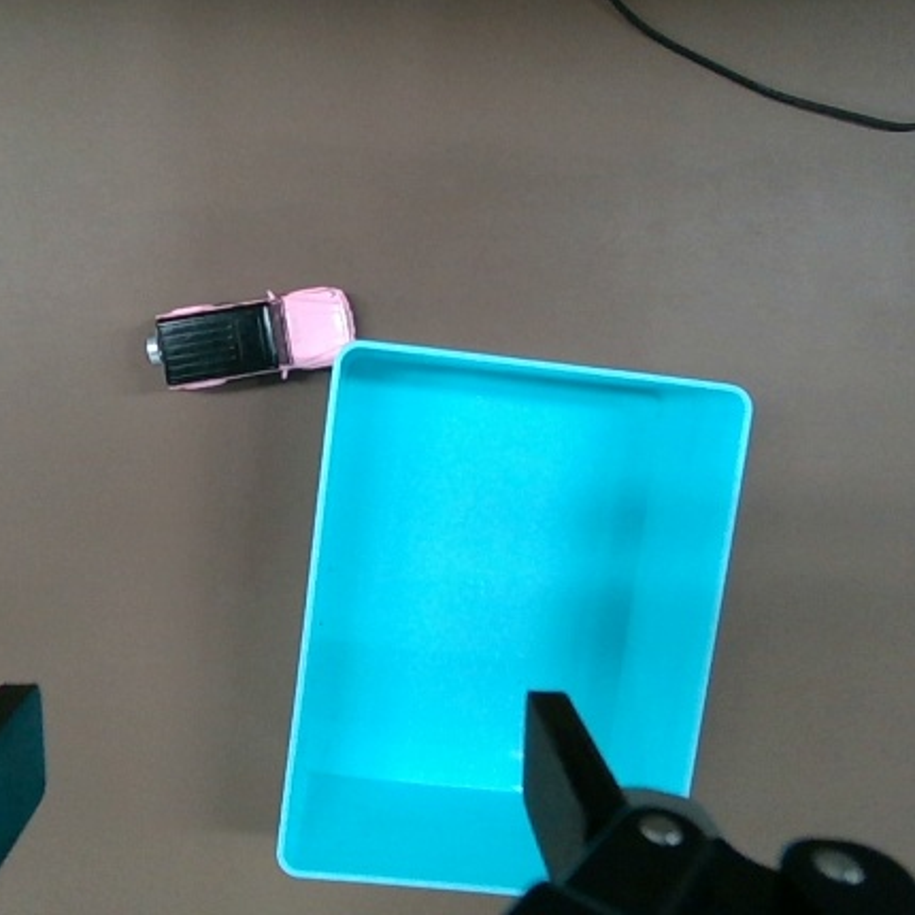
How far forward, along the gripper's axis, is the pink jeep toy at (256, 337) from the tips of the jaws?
37.3cm
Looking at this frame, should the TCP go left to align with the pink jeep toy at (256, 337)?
yes
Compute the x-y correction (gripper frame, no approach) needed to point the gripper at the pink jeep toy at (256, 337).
left: 4.3cm and up: 6.2cm
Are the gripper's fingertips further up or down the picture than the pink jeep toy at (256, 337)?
down
